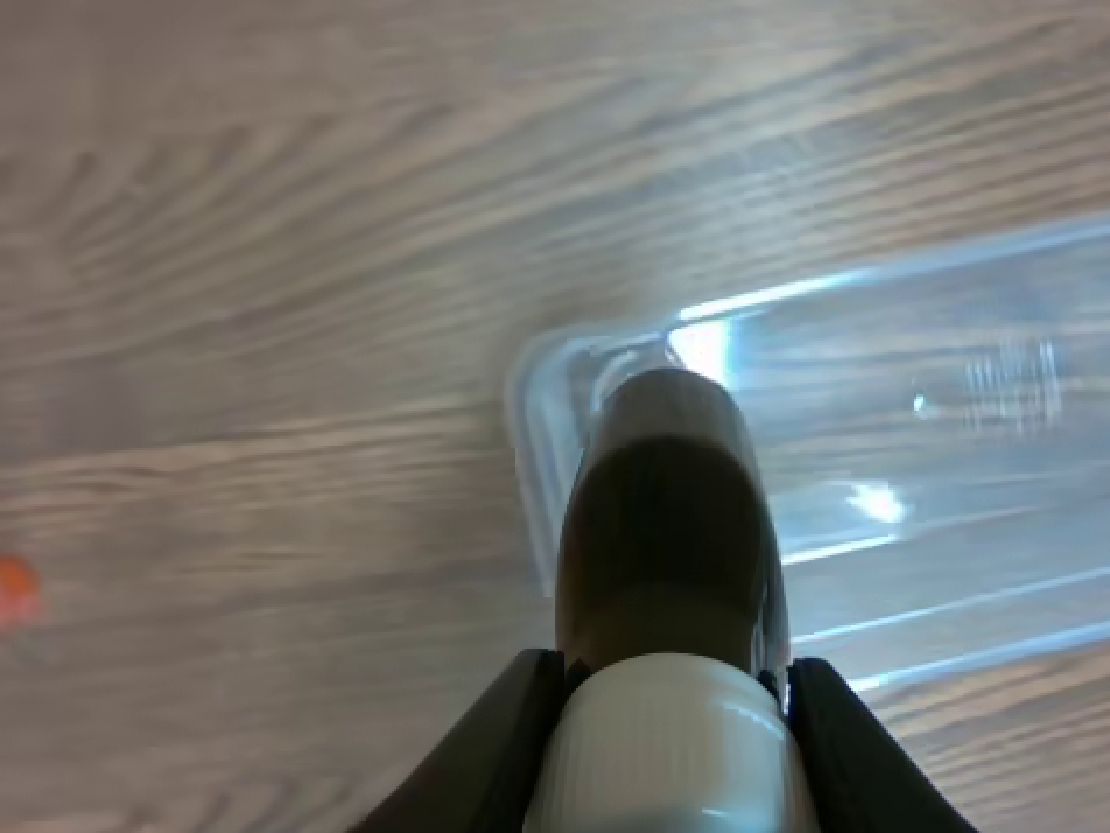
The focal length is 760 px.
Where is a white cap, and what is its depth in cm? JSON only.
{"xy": [672, 754], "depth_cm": 6.8}
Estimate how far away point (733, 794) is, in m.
0.07
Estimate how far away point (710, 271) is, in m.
0.32
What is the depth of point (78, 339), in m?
0.31
